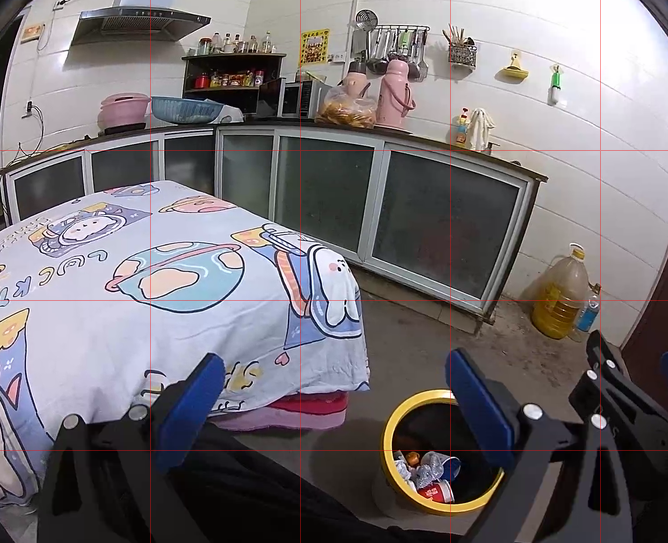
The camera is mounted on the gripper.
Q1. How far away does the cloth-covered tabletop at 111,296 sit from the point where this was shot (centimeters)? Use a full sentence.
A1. The picture puts the cloth-covered tabletop at 111,296 at a depth of 23.1 centimetres.

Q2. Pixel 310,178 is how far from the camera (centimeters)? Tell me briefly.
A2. From the lens, pixel 310,178 is about 132.0 centimetres away.

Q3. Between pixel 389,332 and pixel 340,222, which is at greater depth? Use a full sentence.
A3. Of pixel 389,332 and pixel 340,222, the more distant from the viewpoint is pixel 340,222.

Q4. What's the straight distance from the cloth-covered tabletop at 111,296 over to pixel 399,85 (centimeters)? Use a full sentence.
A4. The Euclidean distance from the cloth-covered tabletop at 111,296 to pixel 399,85 measures 148.9 centimetres.

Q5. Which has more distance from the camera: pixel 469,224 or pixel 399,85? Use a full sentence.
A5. Of pixel 399,85 and pixel 469,224, the one with the larger depth is pixel 399,85.

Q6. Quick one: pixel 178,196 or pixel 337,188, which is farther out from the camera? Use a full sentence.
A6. Out of pixel 337,188 and pixel 178,196, the one further from the camera is pixel 337,188.

